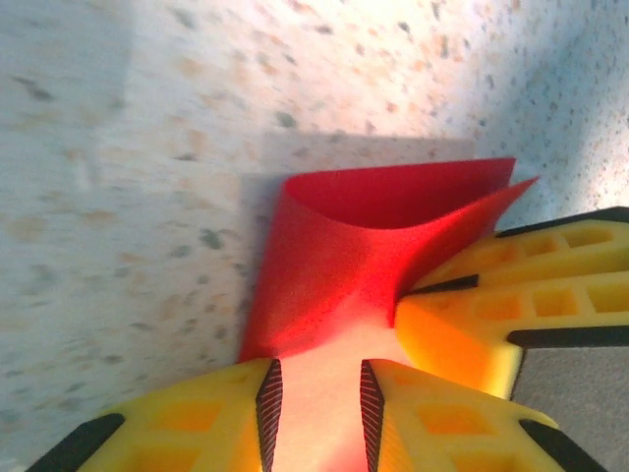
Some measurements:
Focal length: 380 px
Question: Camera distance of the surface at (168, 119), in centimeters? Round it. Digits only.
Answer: 6

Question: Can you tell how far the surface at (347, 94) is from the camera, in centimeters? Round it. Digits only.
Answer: 8

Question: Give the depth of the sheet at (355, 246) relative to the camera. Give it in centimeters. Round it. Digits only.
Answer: 9

